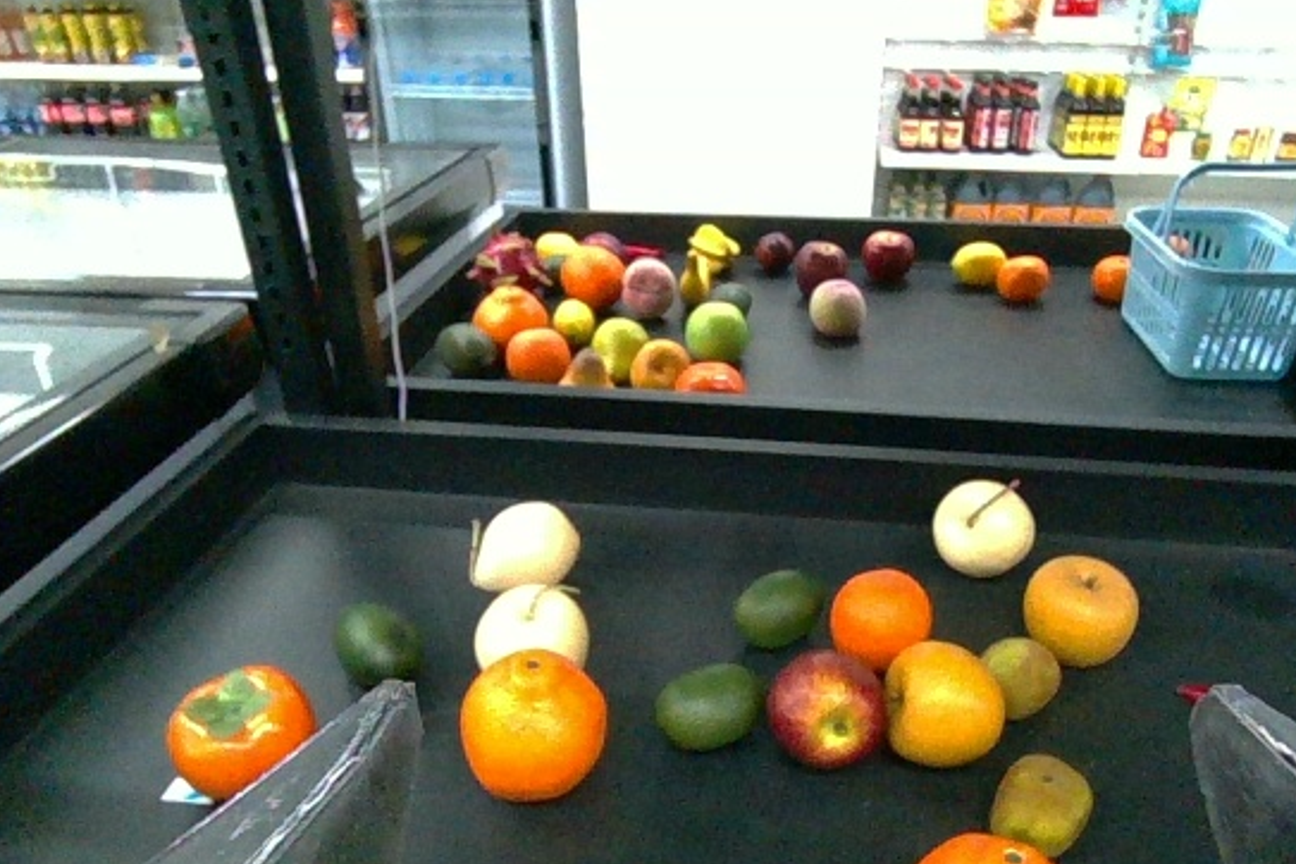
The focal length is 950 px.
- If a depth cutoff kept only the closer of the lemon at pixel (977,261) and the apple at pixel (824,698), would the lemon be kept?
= no
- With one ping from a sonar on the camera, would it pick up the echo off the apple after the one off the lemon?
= no
